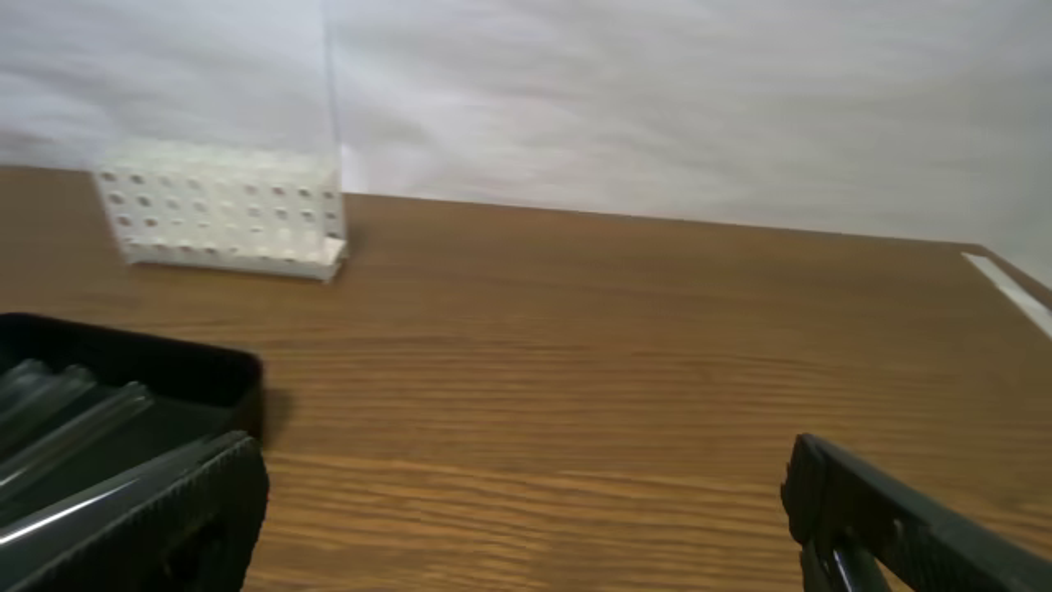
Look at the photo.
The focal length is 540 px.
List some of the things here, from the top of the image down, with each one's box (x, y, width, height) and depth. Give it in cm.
- white perforated rack: [94, 140, 253, 141]; 43.4 cm
- black plastic bin: [0, 314, 263, 212]; 32.9 cm
- clear plastic tube: [0, 367, 97, 87]; 32.3 cm
- clear plastic tube: [0, 383, 153, 120]; 29.1 cm

